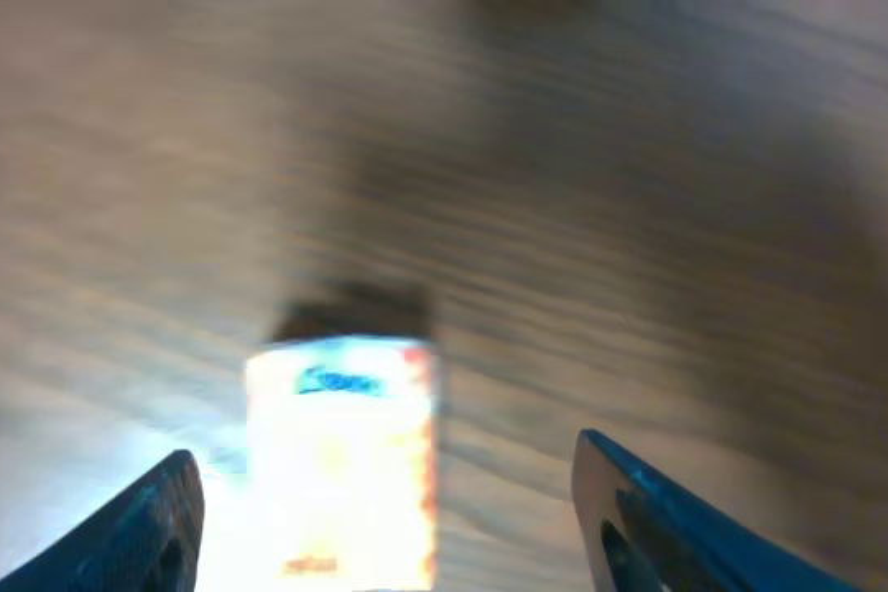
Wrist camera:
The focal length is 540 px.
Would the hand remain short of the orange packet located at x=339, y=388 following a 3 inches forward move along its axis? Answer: no
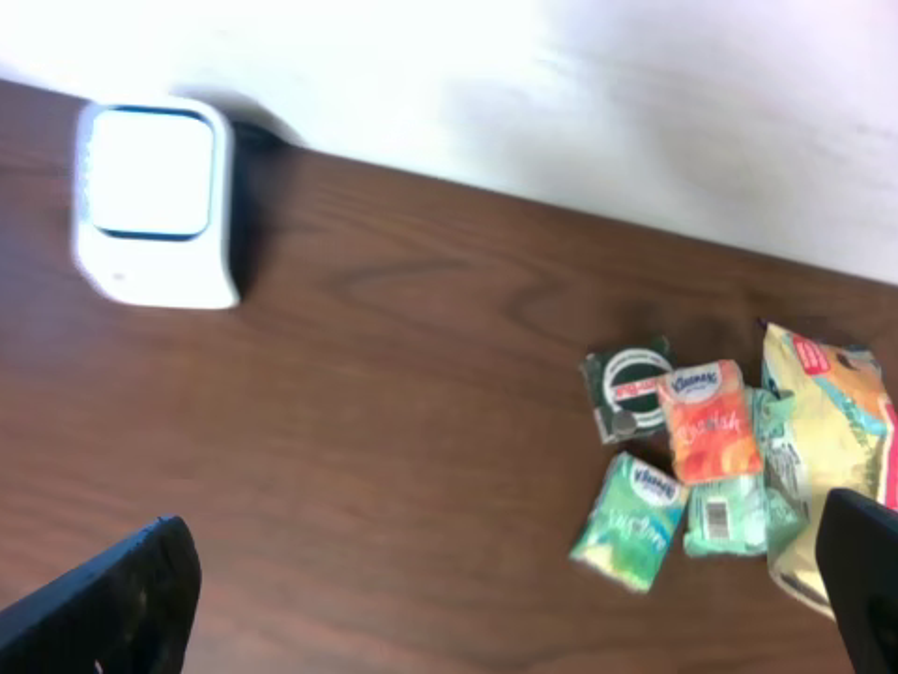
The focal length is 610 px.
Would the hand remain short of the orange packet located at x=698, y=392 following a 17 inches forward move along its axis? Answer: no
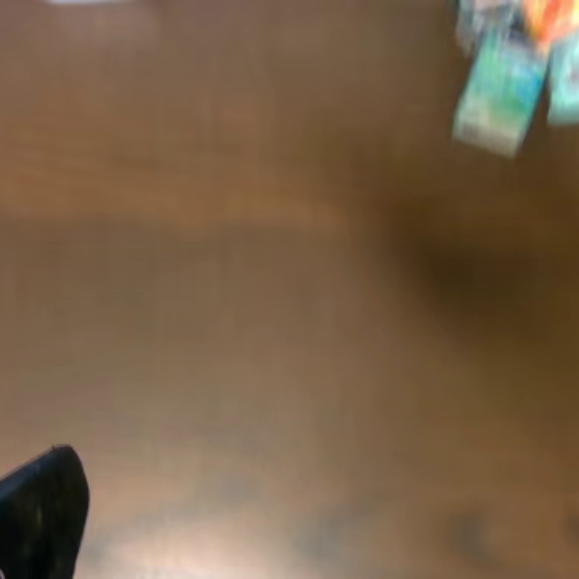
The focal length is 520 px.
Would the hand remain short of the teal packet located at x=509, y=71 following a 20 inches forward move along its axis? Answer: no
